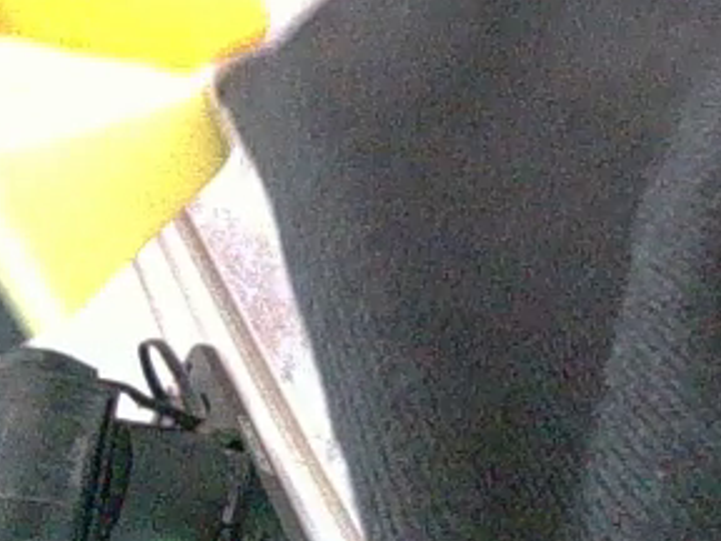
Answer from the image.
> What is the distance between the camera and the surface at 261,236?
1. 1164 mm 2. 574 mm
2
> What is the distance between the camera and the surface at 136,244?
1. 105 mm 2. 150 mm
2
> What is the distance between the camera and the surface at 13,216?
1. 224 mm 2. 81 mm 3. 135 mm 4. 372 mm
3
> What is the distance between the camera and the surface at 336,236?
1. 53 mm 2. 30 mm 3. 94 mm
3
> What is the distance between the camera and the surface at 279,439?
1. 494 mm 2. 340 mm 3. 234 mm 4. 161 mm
1
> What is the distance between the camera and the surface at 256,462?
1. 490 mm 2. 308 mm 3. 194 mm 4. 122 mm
1
